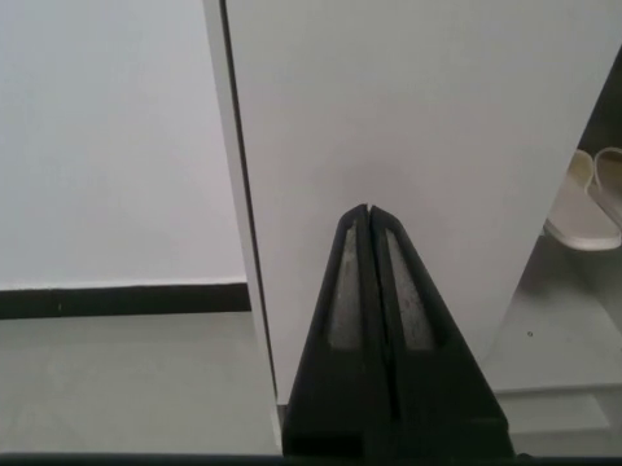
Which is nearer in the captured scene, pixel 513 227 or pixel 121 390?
pixel 513 227

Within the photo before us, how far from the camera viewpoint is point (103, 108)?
61.5cm

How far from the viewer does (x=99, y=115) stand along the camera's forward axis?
623mm

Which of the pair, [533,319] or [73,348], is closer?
[533,319]

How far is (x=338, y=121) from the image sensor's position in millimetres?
302

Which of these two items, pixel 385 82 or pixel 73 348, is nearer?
pixel 385 82

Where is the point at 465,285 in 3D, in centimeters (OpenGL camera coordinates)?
(15.7, -5.3, -42.1)

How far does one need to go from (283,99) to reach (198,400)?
2.024ft

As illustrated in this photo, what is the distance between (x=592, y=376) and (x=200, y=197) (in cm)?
66.4

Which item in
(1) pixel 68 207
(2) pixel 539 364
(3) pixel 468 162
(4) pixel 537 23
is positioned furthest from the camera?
(1) pixel 68 207

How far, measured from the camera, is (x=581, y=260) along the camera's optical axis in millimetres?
732

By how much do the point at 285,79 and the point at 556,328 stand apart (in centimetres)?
60.6

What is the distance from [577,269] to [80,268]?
91.1cm

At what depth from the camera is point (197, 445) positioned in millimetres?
669

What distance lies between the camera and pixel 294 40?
26.6 cm

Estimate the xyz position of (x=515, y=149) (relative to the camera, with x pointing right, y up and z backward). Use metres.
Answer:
(0.160, 0.066, -0.323)

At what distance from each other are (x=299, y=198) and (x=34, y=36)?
0.463m

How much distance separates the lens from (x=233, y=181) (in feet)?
1.070

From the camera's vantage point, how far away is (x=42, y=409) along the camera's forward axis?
73.7 centimetres

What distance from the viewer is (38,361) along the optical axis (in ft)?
2.635

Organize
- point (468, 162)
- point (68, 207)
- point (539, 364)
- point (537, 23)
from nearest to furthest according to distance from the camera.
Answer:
point (537, 23) < point (468, 162) < point (539, 364) < point (68, 207)

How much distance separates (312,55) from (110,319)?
0.775 meters

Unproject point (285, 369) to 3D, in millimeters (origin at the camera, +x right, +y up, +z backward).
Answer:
(-29, -160, -497)
